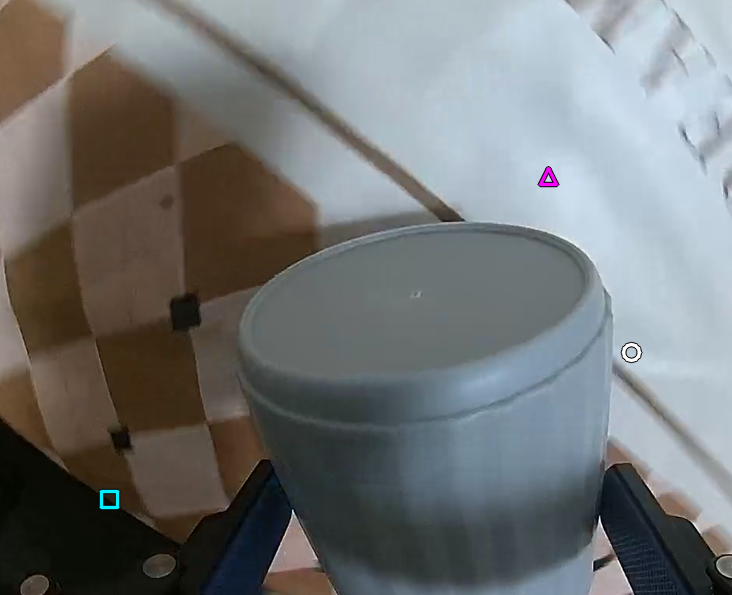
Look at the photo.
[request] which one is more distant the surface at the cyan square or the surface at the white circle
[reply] The surface at the cyan square.
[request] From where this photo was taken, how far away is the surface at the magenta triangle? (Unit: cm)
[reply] I'd estimate 16.6 centimeters.
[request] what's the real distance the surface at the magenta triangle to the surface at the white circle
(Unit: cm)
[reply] ~9.1 centimeters
